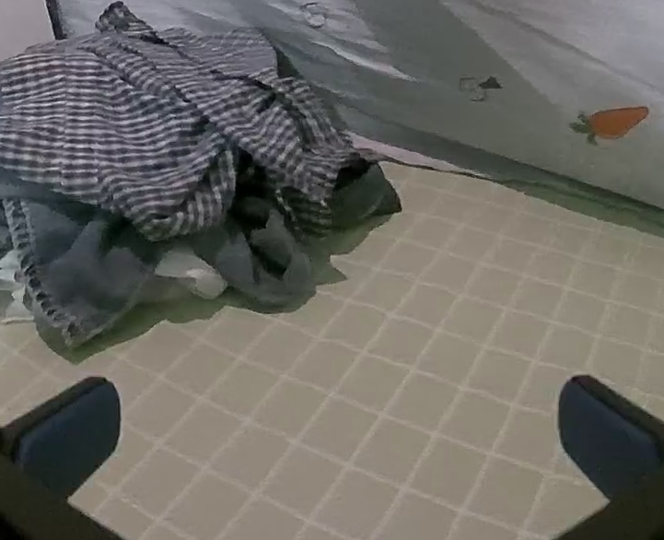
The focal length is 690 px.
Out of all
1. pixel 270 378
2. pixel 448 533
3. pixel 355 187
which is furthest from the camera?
pixel 355 187

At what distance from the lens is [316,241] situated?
59.7 cm

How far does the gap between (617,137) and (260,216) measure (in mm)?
320

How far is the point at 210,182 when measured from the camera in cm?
52.7

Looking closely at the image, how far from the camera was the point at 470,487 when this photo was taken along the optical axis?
386 mm

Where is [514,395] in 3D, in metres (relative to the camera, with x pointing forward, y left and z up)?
(0.443, -0.121, -0.085)

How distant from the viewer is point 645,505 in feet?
0.224

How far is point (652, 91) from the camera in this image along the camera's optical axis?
1.702 feet

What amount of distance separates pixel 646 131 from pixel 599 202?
4.10 inches

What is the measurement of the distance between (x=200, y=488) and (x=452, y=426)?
161mm

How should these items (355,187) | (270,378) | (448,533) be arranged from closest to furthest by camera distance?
(448,533)
(270,378)
(355,187)

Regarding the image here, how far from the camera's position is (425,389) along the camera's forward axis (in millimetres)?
454

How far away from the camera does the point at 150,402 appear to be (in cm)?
44.8

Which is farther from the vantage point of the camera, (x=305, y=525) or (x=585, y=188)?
(x=585, y=188)

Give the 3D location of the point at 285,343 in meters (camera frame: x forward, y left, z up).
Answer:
(0.494, 0.033, -0.053)

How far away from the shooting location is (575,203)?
0.635 metres

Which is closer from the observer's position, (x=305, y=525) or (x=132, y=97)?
(x=305, y=525)

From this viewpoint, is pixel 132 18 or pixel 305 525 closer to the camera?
pixel 305 525

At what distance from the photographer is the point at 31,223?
48.6cm

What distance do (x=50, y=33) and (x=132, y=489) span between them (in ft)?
2.070

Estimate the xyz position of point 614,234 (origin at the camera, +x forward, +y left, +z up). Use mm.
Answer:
(591, -258, 29)

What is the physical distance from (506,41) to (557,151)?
117 mm

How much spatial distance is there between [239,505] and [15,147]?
0.314m
